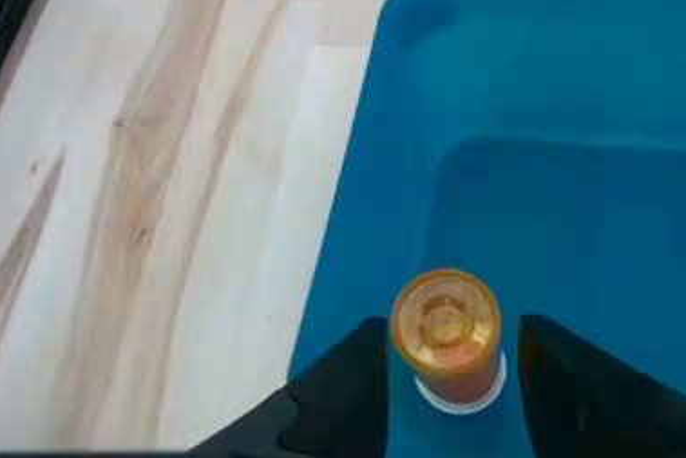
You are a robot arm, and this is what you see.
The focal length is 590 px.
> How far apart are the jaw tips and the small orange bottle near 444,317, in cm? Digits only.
0.6
